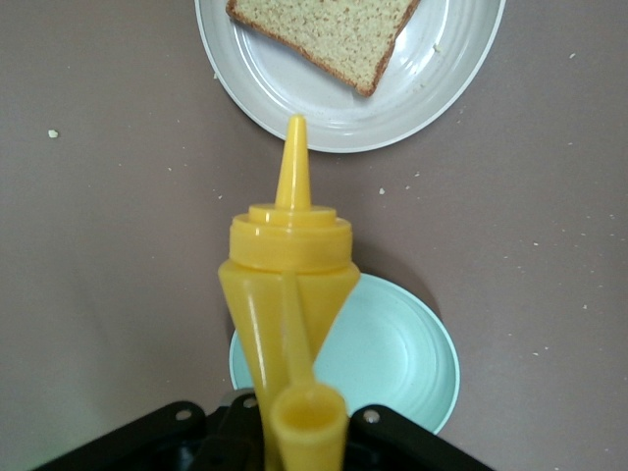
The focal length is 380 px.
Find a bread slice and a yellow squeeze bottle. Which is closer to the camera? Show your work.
Bread slice: at (347, 36), depth ~ 24.9 cm
Yellow squeeze bottle: at (297, 237), depth ~ 12.2 cm
Comparison: 12.2 < 24.9
Closer: yellow squeeze bottle
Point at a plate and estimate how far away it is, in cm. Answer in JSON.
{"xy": [387, 353], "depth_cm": 33.8}
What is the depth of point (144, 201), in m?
0.332
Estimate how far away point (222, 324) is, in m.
0.359
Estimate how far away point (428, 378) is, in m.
0.336
